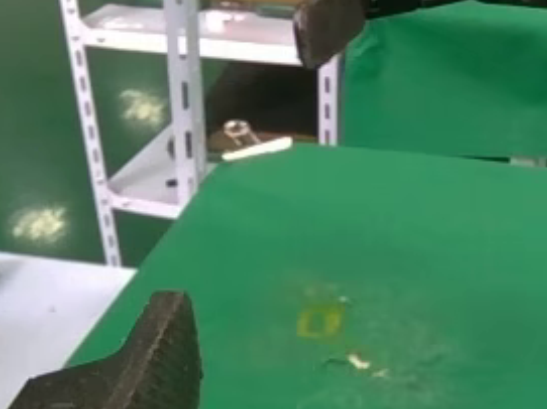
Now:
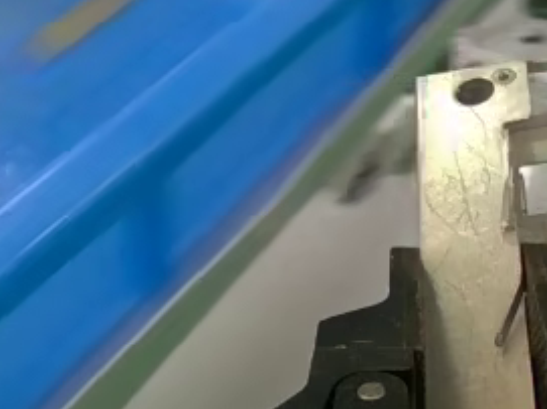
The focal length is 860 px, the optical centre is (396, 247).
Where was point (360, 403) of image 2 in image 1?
on the gripper
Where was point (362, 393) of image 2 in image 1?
on the gripper
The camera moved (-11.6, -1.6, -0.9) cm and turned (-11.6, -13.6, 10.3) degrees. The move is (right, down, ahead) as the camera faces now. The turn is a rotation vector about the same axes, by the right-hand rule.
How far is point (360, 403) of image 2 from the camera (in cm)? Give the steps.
Same point in image 1: it moves with the camera, so can't triangulate
Depth by eye ≈ 11.6 cm
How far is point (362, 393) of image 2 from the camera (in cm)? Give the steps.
Same point in image 1: it moves with the camera, so can't triangulate
Depth by eye ≈ 11.8 cm
